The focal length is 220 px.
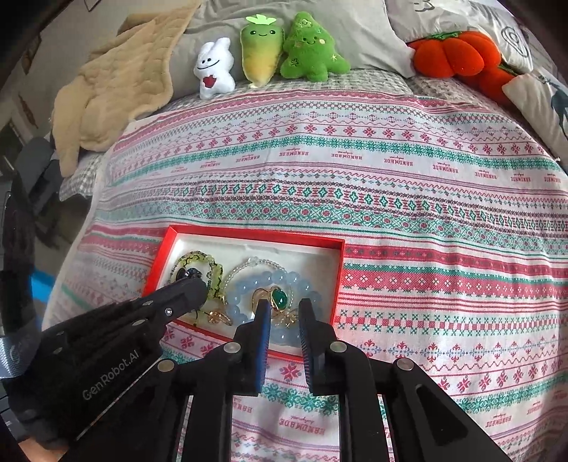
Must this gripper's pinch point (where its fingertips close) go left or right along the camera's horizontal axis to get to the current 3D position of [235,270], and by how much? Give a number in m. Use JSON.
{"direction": "left", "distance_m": 0.045}

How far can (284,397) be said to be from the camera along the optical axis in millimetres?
159

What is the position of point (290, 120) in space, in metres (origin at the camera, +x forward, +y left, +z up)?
(0.292, -0.008, 0.196)

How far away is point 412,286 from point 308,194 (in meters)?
0.148

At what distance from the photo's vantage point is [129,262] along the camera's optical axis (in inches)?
10.03

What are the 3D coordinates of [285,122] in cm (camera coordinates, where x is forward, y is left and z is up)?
(29.4, -0.1, 19.5)

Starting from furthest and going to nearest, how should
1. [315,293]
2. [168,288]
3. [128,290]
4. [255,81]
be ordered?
1. [255,81]
2. [128,290]
3. [315,293]
4. [168,288]

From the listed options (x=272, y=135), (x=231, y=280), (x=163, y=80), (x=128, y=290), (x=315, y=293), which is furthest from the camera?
(x=163, y=80)

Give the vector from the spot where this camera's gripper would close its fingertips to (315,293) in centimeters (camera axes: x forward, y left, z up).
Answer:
(3.1, -2.2, 0.4)

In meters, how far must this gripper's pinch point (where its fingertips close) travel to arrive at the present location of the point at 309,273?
0.048

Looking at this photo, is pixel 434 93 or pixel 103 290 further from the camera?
pixel 434 93

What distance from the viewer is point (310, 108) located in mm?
289

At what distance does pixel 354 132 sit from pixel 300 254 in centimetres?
20.8

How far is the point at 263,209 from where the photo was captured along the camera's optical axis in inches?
9.49

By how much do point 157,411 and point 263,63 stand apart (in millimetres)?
604

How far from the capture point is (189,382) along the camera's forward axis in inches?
2.68

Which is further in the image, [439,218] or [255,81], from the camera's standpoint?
[255,81]

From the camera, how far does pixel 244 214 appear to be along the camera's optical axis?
0.249m

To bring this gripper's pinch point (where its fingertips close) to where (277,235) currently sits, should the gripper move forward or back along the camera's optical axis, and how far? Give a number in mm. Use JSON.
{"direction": "forward", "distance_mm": 49}

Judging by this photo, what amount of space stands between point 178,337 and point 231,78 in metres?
0.586

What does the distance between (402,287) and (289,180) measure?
6.90 inches

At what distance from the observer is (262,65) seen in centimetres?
38.9

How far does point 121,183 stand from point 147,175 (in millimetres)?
112

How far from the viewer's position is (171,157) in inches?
13.85

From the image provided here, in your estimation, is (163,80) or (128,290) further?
(163,80)

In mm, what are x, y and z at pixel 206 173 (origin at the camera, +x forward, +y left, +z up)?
(299, 118, 114)

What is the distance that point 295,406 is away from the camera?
15.3cm
